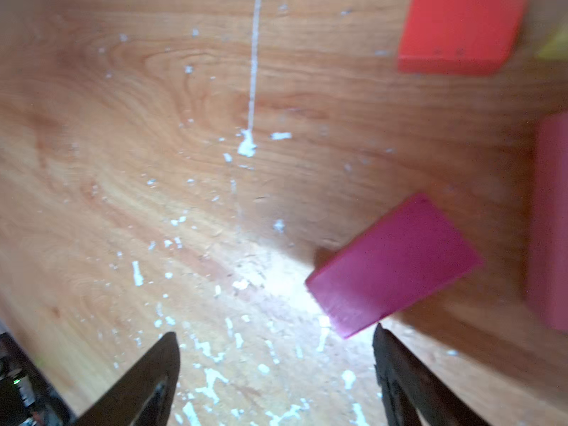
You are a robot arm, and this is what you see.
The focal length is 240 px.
Relative to the camera, the flat magenta rectangular block at (x=393, y=265) sits at a depth of 97 mm.
The red rectangular block at (x=460, y=33) has a depth from the camera of 76 mm.
The straight-line distance between the flat magenta rectangular block at (x=393, y=265) and the red rectangular block at (x=460, y=33) is 76 mm.
Measured point to point, the spot at (x=491, y=201) and the spot at (x=340, y=271) are 61 mm apart.
